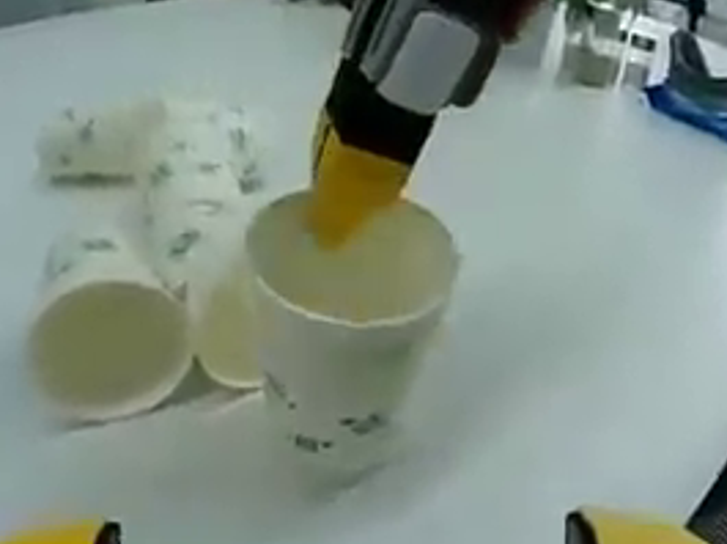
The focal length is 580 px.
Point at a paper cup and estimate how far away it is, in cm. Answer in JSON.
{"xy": [338, 366], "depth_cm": 18.9}
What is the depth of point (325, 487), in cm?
23.0
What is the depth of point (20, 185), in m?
0.419
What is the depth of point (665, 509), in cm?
22.0
